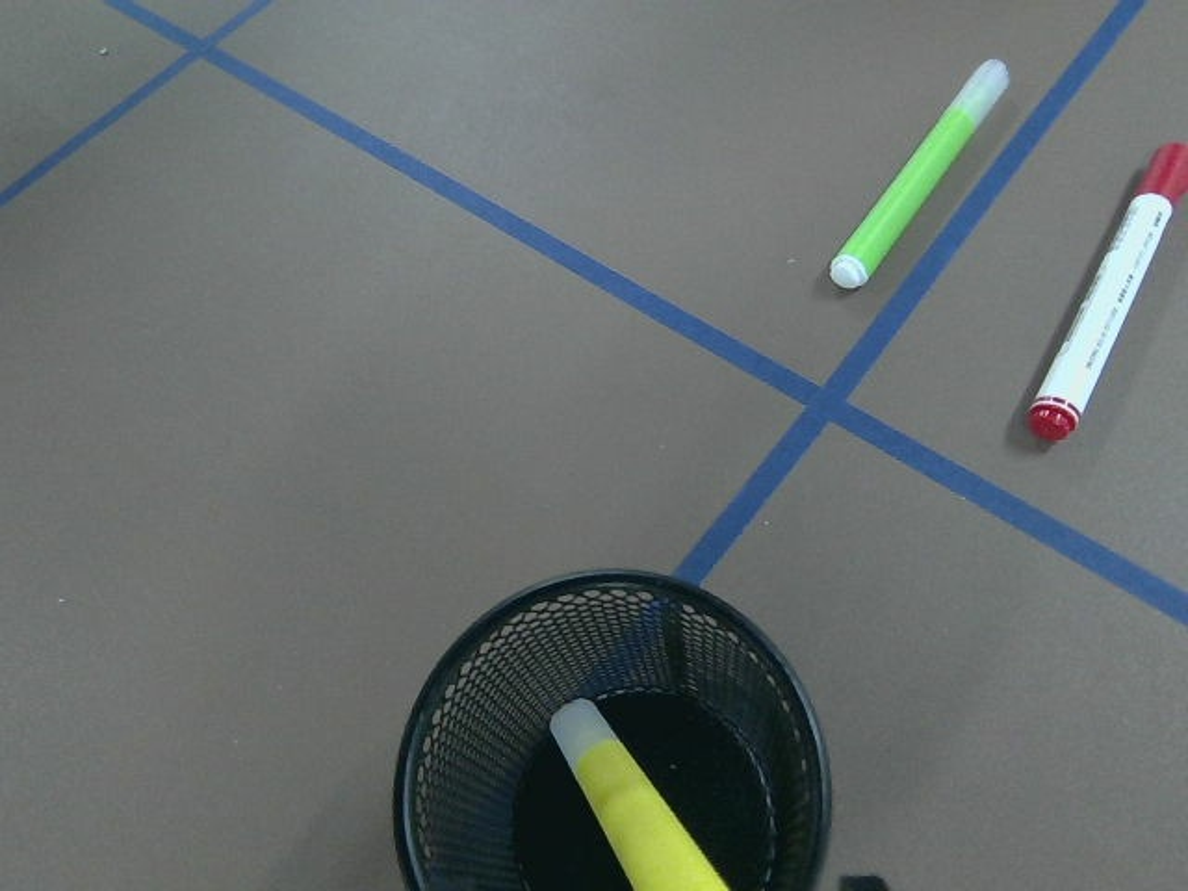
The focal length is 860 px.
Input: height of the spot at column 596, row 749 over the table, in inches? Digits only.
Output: 1.8
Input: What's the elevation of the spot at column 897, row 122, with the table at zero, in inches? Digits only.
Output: 0.0
